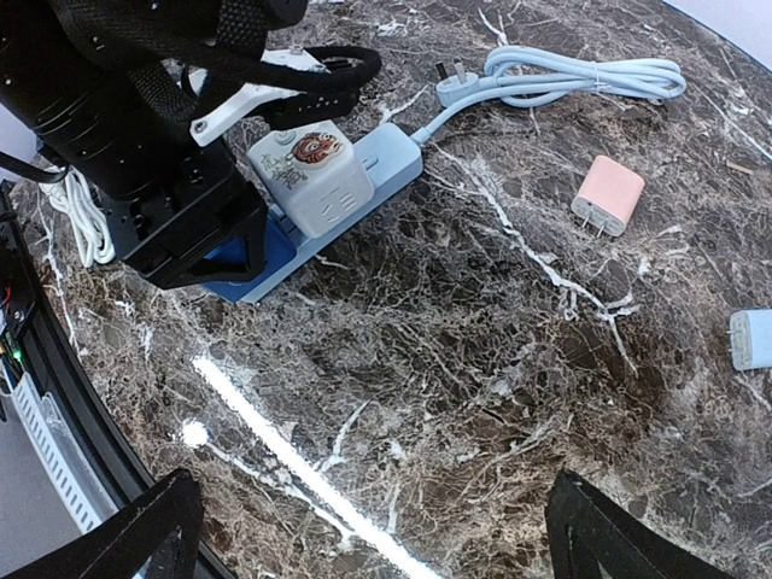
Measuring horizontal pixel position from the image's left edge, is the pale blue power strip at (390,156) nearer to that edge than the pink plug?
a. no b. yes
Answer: b
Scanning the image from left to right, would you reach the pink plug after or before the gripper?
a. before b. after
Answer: b
